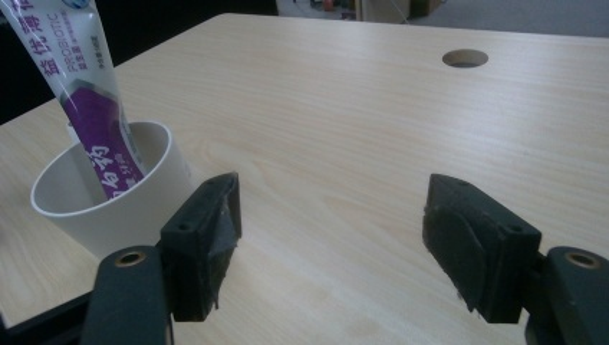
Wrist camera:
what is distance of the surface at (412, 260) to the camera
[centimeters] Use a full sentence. In this image, the depth of the surface at (412, 260) is roughly 20cm.
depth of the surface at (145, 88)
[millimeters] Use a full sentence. From the lens, the surface at (145, 88) is about 474mm away.
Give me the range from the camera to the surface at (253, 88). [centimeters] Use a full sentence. Looking through the camera, the surface at (253, 88) is about 41cm away.
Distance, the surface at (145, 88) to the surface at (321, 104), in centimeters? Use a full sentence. The straight-line distance between the surface at (145, 88) and the surface at (321, 104) is 29cm.
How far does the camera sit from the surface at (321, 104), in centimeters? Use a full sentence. In camera coordinates, the surface at (321, 104) has a depth of 35cm.
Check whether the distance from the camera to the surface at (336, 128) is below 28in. yep
